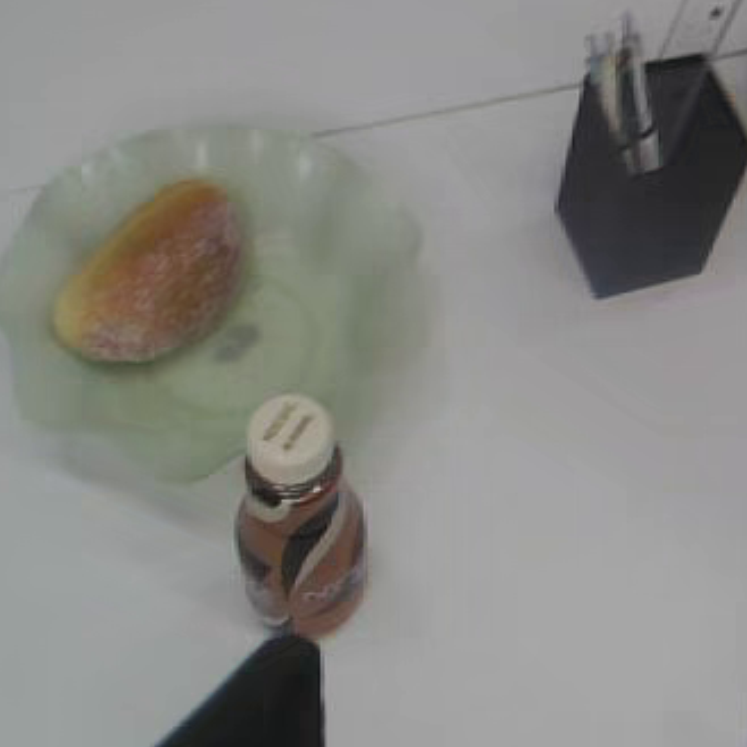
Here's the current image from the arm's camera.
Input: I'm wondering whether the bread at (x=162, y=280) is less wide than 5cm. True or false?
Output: False.
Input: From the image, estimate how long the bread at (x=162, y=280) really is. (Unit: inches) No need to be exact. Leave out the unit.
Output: 4
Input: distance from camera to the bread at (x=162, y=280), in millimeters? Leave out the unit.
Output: 565
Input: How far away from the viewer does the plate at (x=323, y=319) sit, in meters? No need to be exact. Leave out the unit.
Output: 0.63
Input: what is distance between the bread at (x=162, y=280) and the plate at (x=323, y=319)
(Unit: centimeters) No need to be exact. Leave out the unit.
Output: 10
